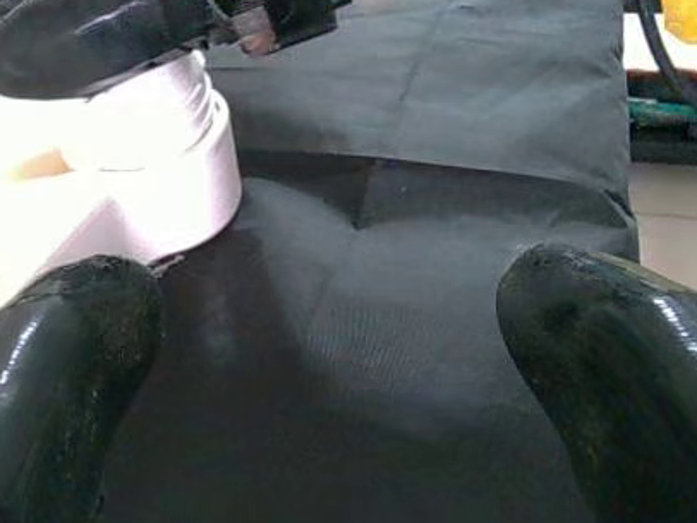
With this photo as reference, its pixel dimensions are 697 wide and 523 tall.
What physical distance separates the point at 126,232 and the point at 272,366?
0.069 m

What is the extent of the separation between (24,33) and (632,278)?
6.00 inches

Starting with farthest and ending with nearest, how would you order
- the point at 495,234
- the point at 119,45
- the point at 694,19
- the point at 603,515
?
1. the point at 694,19
2. the point at 495,234
3. the point at 119,45
4. the point at 603,515

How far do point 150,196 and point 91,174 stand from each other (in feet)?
0.063

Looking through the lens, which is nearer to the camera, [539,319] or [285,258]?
[539,319]

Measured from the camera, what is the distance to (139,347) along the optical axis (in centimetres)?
8.6

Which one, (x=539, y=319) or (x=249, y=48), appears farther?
(x=249, y=48)

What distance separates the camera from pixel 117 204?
0.215 meters

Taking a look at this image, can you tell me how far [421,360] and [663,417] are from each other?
12.7cm

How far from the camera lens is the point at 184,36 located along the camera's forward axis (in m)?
0.169

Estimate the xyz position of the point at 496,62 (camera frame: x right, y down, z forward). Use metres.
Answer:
(0.065, -0.088, 0.314)

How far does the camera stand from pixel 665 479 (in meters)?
0.070

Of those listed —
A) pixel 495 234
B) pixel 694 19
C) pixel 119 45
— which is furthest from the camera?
pixel 694 19

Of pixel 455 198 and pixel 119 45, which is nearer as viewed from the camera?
pixel 119 45

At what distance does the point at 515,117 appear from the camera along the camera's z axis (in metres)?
0.280

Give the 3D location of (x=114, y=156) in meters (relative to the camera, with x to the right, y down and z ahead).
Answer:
(-0.070, -0.032, 0.204)

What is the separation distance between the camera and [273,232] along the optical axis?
243mm

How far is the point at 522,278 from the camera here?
9.9 centimetres

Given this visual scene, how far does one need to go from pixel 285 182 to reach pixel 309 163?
0.048ft

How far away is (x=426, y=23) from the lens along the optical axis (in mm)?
350

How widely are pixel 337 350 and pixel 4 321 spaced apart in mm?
135

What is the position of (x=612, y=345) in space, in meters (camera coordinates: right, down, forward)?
(0.028, 0.009, 0.077)

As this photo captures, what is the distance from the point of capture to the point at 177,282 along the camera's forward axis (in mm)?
232
